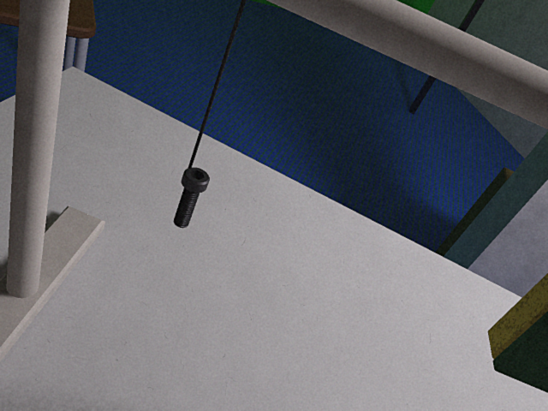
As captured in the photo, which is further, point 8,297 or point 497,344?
point 8,297

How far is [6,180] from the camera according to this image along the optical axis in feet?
1.285

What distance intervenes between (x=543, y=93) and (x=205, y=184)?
14.1cm

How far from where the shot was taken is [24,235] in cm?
27.7

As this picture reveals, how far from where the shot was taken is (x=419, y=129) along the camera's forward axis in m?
2.721

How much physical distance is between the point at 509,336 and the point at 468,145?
2770mm

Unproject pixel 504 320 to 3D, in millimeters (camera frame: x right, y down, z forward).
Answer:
(111, 56, 247)

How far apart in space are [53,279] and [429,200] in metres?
2.050

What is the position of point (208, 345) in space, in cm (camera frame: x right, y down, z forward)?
(-4.5, 9.5, 34.8)

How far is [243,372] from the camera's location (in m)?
0.342

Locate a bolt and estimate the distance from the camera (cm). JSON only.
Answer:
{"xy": [190, 194], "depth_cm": 23.9}

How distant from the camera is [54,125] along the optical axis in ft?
0.790

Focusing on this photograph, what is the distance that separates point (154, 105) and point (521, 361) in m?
1.911

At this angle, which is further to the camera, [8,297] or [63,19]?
[8,297]

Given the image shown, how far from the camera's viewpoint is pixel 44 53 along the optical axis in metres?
0.211

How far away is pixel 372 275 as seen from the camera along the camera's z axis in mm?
462

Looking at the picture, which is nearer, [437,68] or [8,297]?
[437,68]

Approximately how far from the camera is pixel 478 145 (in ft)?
9.327
